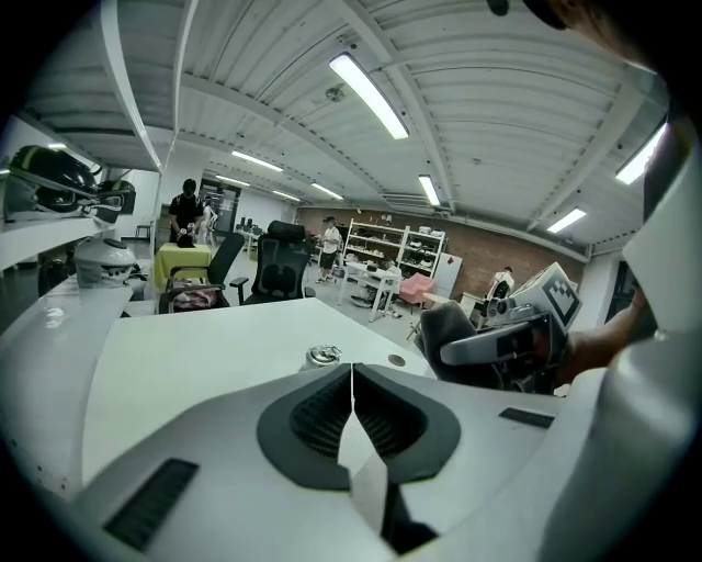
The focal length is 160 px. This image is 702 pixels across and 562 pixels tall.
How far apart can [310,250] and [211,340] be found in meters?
1.289

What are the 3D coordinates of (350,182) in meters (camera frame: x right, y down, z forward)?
(0.020, -2.900, 4.374)

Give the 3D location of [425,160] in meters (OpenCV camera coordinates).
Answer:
(1.354, -2.201, 2.441)

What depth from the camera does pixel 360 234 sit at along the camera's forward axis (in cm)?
517.7

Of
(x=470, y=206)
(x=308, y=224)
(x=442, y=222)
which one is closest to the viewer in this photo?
(x=470, y=206)

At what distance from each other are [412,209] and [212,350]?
5104 mm

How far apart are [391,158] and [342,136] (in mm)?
1002

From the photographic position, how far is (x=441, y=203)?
378.2 centimetres

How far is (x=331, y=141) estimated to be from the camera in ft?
8.344

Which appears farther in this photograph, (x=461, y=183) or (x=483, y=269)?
(x=483, y=269)

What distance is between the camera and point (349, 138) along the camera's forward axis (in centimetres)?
238.6

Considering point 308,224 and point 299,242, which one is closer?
point 299,242

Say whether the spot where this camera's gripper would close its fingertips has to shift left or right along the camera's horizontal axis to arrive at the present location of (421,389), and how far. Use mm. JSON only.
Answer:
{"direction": "right", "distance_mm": 26}

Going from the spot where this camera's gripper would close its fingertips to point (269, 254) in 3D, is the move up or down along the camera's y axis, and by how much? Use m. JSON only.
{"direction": "up", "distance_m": 0.321}

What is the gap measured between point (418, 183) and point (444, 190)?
71.5 cm

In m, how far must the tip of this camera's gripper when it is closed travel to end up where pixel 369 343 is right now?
0.475

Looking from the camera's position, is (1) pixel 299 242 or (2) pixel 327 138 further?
(2) pixel 327 138

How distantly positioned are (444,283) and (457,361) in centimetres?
423.8

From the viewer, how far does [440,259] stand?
379.6cm

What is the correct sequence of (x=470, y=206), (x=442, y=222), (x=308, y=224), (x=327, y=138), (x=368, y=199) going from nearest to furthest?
(x=327, y=138) → (x=470, y=206) → (x=442, y=222) → (x=368, y=199) → (x=308, y=224)

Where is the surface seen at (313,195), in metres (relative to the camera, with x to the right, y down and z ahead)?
(-1.313, -3.127, 5.490)

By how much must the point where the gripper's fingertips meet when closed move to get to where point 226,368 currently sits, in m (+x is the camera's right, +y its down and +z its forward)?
(-0.280, 0.135, 0.183)

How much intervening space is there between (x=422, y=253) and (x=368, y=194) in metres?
2.524

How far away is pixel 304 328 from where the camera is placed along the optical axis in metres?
0.550

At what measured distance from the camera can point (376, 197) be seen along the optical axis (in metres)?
4.829

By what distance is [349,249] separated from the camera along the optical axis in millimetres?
5370

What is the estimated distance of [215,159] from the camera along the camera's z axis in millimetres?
3520
